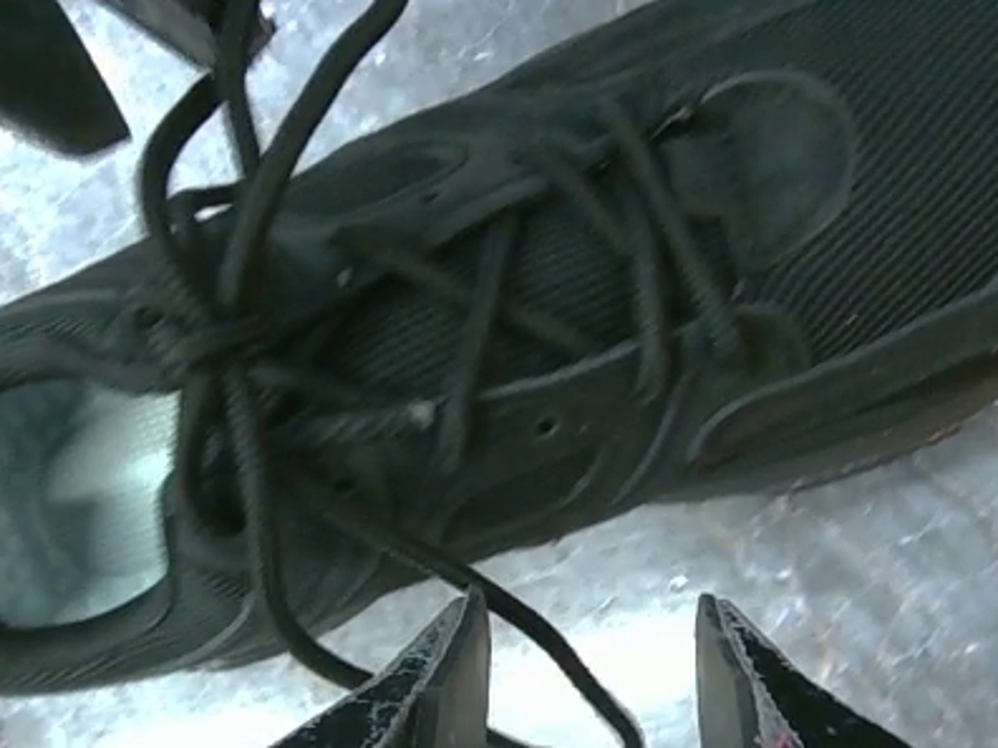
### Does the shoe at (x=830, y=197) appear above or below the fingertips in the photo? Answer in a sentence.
The shoe at (x=830, y=197) appears above the fingertips in the photo.

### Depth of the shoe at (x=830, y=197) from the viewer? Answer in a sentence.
Seen from the camera, the shoe at (x=830, y=197) lies at a depth of 14.8 cm.

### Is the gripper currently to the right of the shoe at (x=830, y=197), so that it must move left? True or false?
false

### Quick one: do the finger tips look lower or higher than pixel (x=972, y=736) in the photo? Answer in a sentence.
In the photo, the finger tips appear higher than pixel (x=972, y=736).

